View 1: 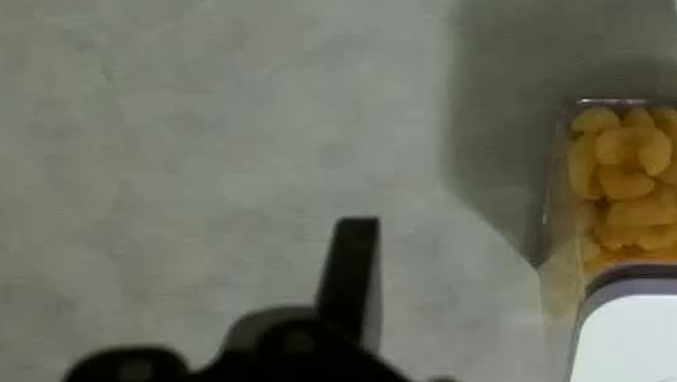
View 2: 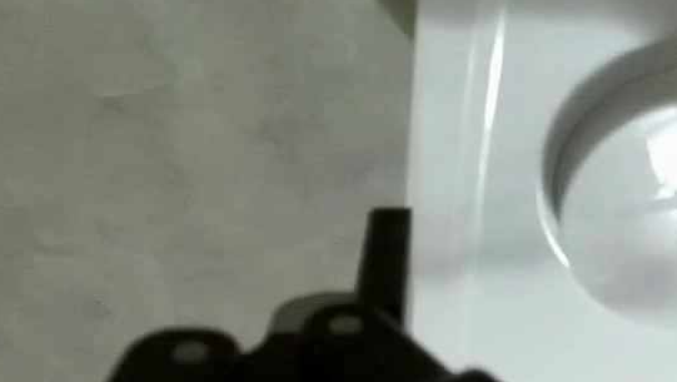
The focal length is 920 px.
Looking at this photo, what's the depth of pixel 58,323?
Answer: 0.444 meters
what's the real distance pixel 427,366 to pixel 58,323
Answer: 0.363 meters
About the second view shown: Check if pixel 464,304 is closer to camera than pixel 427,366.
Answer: no
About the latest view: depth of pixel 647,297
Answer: 0.169 meters
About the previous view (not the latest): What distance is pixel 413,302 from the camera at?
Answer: 0.626 meters
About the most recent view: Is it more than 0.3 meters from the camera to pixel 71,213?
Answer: yes
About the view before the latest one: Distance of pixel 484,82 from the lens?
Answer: 0.507 meters
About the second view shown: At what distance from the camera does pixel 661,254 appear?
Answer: 0.164 meters
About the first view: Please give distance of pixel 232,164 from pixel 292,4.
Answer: 0.119 meters
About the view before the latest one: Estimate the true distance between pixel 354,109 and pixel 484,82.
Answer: 0.077 meters
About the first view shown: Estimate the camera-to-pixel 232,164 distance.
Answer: 0.566 meters
